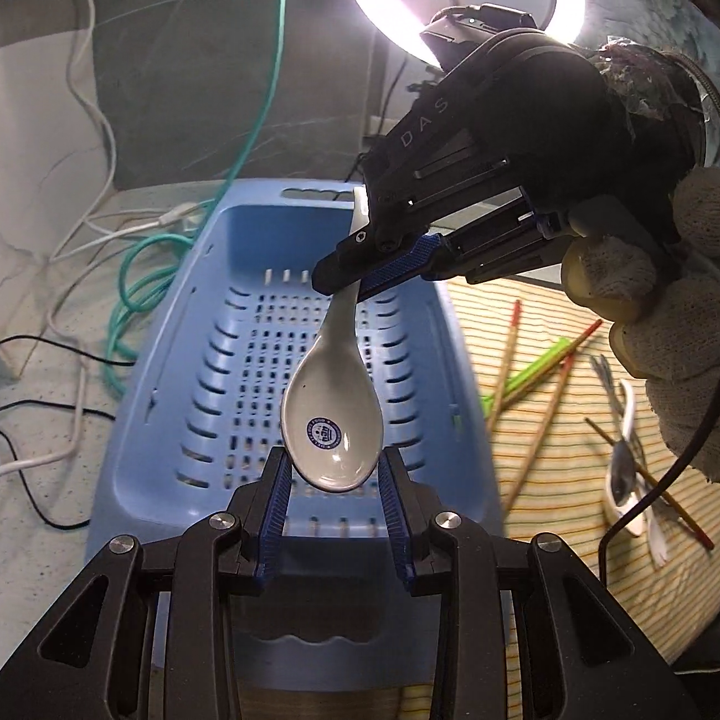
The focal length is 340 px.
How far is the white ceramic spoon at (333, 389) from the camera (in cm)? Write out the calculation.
True size ~ 3.8 cm
Opposite edges: (282, 399), (371, 383)
Size in pixels = sqrt((371 - 282)**2 + (399 - 383)**2) = 90 px
Distance = focal length * true size / size in pixels = 340 * 3.8 / 90 = 14.4 cm
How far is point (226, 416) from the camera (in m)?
0.23
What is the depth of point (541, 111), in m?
0.06
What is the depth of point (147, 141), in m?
0.33
